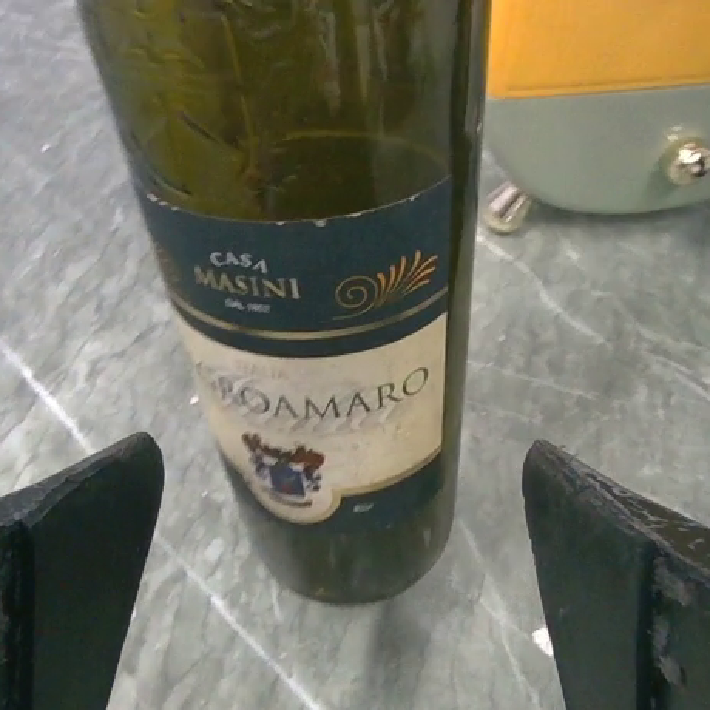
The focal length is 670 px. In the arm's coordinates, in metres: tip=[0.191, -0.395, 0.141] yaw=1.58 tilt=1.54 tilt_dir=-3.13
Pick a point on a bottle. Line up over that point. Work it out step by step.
Bottle: at (298, 104)
Spot straight below the gripper: (340, 530)
Gap right in the image ≈ -0.007 m
Gap up in the image ≈ 0.020 m
Image right, in the arm's axes = (cos(yaw), sin(yaw)) = (cos(1.58), sin(1.58)) = (-0.009, 1.000)
Image up, in the arm's axes = (-sin(yaw), cos(yaw)) = (-1.000, -0.009)
Move = gap right · image right + gap up · image up = -0.007 · (-0.009, 1.000) + 0.020 · (-1.000, -0.009) = (-0.020, -0.007) m
Target = tip + move = (0.191, -0.395) + (-0.020, -0.007) = (0.171, -0.402) m
Length of the move = √((-0.020)² + (-0.007)²) = 0.021 m
Already lined up (within 0.02 m)? 0.021 ≥ 0.02, so no
